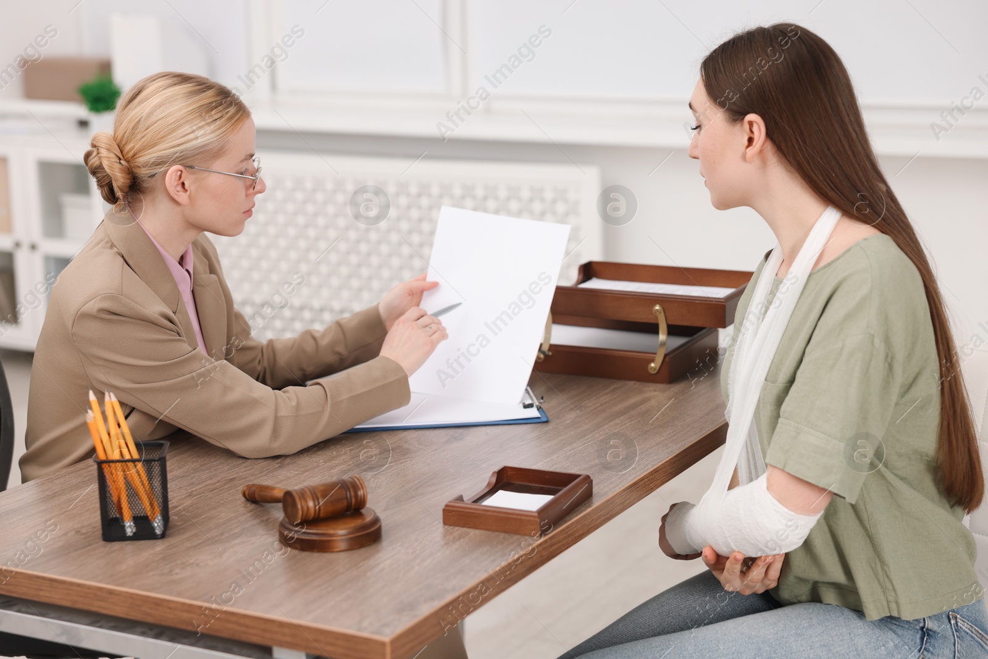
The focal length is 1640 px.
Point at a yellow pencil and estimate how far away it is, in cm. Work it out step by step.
Pixel: (131, 454)
Opposite edges: (106, 391), (160, 533)
Apparent size = √((160 − 106)² + (533 − 391)²) = 152 px
Real size ≈ 17.8 cm
Depth = focal length × real size / apparent size = 1640 × 17.8 / 152 = 192.1 cm
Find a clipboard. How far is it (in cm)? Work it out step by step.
Pixel: (500, 419)
Opposite edges: (346, 431), (543, 409)
Apparent size = √((543 − 346)² + (431 − 409)²) = 198 px
Real size ≈ 28.3 cm
Depth = focal length × real size / apparent size = 1640 × 28.3 / 198 = 234.4 cm
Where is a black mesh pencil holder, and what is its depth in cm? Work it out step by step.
Pixel: (134, 494)
Opposite edges: (126, 540), (144, 441)
Apparent size = √((144 − 126)² + (540 − 441)²) = 101 px
Real size ≈ 11.6 cm
Depth = focal length × real size / apparent size = 1640 × 11.6 / 101 = 188.4 cm
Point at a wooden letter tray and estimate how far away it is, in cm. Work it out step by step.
Pixel: (640, 318)
Opposite edges: (546, 338), (737, 304)
Apparent size = √((737 − 546)² + (338 − 304)²) = 194 px
Real size ≈ 30.4 cm
Depth = focal length × real size / apparent size = 1640 × 30.4 / 194 = 257.0 cm
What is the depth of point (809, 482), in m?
1.91
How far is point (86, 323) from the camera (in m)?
2.16
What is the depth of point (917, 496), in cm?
200.8
